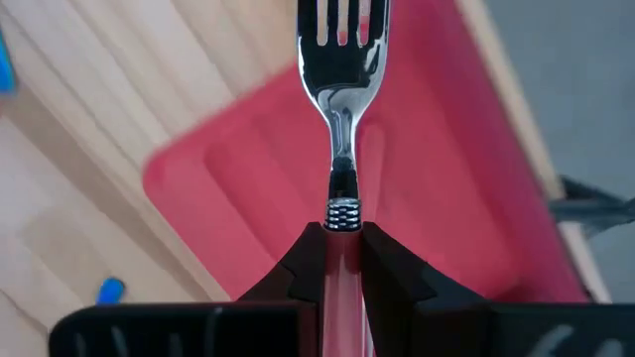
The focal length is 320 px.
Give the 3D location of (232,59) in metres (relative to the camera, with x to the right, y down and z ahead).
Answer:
(-0.057, -0.082, 0.218)

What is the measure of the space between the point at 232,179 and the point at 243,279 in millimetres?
85

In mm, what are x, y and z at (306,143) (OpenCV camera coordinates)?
(-7, -27, 235)

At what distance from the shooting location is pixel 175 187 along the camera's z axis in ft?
0.795

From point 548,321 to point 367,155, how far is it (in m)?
0.203

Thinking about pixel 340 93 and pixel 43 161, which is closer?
pixel 340 93

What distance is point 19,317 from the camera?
0.891 feet

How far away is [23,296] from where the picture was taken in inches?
10.46

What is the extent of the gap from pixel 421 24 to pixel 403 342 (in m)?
0.198

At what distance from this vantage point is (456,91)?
21.0cm

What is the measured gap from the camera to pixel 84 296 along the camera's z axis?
26.7cm

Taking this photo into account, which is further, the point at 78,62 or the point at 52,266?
the point at 52,266

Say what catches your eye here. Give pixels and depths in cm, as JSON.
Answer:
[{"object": "red-handled fork", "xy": [342, 59], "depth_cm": 9.8}]

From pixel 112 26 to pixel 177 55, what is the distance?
0.146ft

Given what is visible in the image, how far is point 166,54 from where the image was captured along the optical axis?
21.6cm

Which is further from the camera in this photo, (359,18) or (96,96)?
(96,96)

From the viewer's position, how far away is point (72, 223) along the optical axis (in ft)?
0.817

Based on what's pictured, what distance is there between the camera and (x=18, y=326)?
27.4cm
